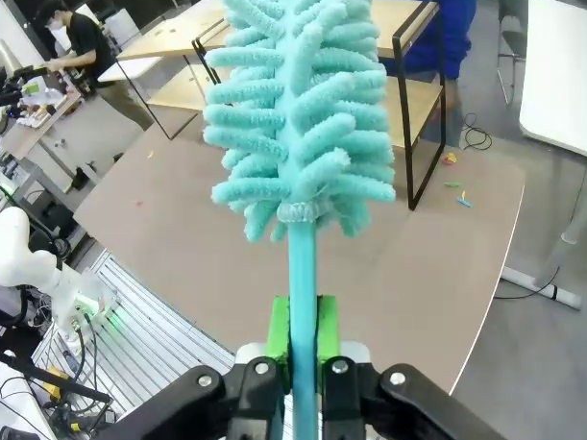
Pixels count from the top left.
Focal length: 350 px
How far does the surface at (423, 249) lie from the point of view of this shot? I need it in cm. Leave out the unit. 60.3
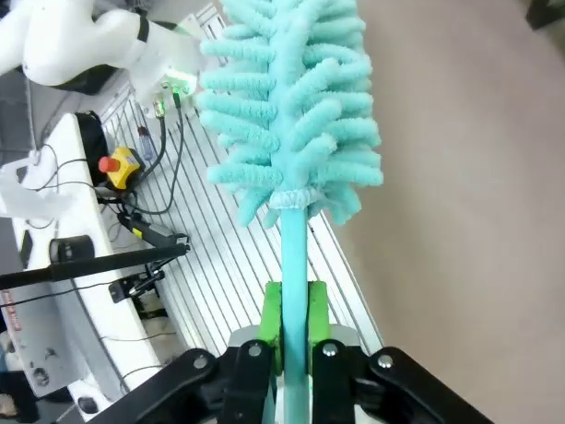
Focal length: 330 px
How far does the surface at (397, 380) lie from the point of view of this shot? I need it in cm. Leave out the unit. 8.2
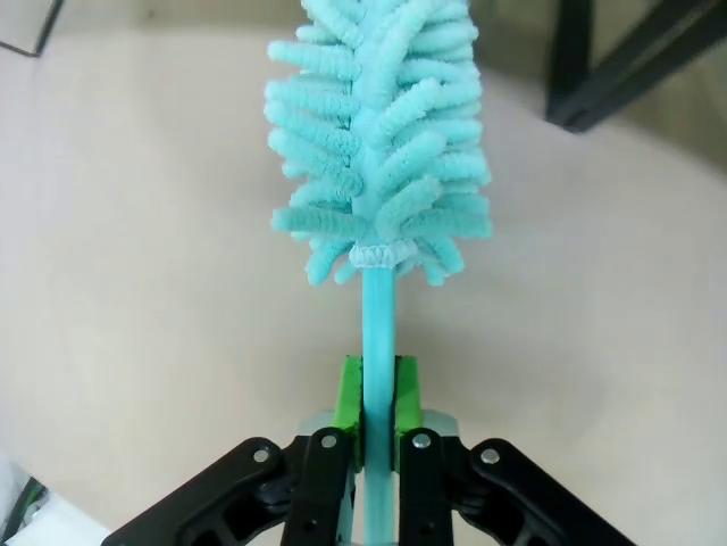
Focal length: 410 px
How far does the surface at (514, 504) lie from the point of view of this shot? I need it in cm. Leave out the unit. 8.0
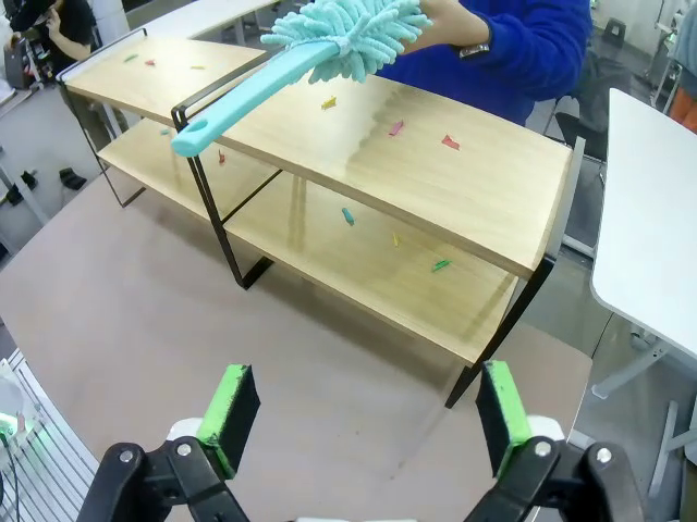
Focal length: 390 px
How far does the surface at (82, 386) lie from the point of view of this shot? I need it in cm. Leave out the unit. 56.0
